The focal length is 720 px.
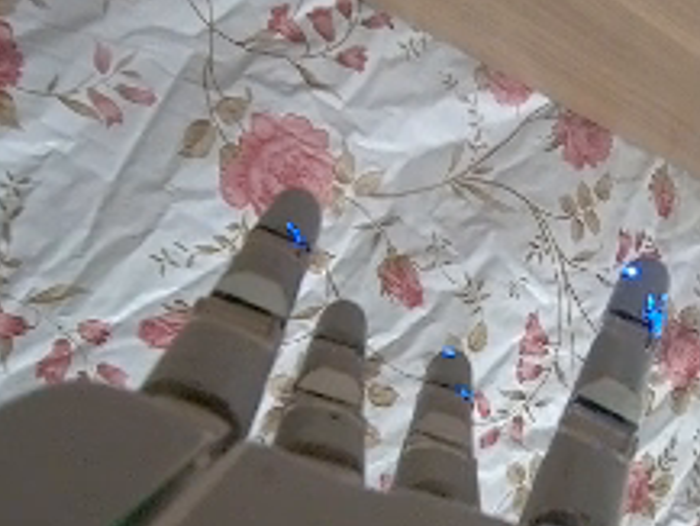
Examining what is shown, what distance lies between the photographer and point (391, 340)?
0.570 metres

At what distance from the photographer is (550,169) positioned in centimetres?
61.4

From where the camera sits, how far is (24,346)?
0.517 m

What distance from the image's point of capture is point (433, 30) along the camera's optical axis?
584mm

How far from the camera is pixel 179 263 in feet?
1.778

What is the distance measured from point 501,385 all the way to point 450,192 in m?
0.154

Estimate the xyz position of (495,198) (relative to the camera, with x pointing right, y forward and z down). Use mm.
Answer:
(125, 600, -50)

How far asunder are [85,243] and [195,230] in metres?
0.066

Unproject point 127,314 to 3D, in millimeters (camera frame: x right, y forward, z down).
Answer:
(-140, 532, 34)

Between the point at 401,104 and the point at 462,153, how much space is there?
0.201ft

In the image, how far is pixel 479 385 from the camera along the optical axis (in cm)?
57.7

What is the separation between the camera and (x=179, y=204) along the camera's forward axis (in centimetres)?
54.5

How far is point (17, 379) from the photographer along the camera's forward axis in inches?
20.22

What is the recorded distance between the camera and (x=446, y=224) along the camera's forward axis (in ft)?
1.933

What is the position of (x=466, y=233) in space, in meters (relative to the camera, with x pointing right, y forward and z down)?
(0.098, 0.589, -0.022)

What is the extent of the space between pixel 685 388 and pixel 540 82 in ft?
0.938
